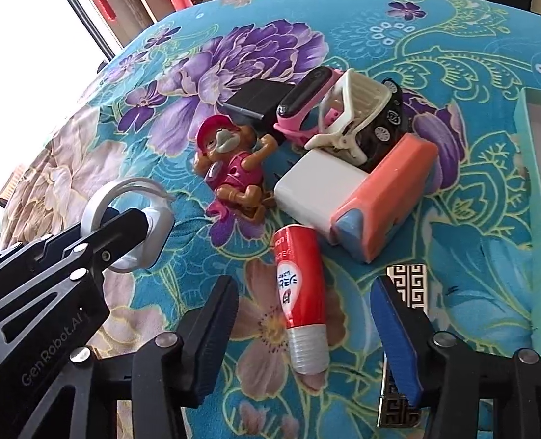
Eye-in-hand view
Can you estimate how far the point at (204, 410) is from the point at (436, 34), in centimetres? 35.3 cm or so.
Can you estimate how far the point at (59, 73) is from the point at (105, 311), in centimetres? 190.1 cm or so.
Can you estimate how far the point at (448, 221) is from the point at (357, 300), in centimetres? 7.0 cm or so.
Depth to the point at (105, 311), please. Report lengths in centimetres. About 9.8 cm.
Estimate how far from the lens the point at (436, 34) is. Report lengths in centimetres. About 21.5 cm.
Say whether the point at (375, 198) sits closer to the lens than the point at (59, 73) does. yes
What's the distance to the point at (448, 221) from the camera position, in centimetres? Somewhere near 14.9 cm.
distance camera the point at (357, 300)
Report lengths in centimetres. About 14.7 cm.
